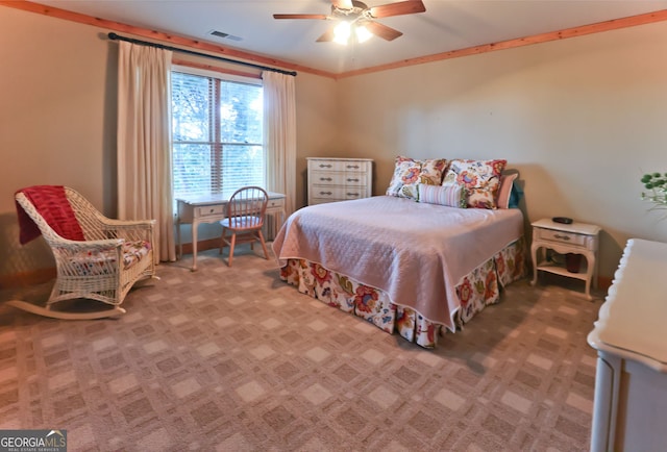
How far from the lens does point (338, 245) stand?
9.08 feet

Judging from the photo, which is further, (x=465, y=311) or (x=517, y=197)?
(x=517, y=197)

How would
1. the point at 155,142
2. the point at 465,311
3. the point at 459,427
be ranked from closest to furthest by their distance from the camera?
the point at 459,427, the point at 465,311, the point at 155,142

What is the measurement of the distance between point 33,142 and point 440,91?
415 cm

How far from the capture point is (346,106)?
5.34 meters

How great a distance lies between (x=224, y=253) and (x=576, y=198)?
3788mm

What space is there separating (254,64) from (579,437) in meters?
4.58

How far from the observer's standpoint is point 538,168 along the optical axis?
3543 millimetres

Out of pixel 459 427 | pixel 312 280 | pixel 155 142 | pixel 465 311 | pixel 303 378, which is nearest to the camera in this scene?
pixel 459 427

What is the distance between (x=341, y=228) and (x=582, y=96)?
8.44ft

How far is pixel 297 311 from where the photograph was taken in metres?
2.75

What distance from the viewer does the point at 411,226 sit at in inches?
101

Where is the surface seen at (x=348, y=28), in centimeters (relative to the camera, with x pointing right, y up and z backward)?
(13, 166, -295)

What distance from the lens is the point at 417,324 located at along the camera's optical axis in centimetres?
230

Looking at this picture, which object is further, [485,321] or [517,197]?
[517,197]

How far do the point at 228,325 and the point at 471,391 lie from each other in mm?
1626

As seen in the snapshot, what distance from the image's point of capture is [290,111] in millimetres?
4723

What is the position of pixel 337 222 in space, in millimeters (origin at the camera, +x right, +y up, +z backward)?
(30, 30, -2846)

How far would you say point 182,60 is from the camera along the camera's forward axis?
3830mm

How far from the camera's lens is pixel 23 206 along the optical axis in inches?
99.0

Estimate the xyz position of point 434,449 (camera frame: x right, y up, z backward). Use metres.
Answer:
(0.43, -0.95, -1.49)

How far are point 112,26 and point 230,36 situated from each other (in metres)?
1.09

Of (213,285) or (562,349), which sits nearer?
(562,349)
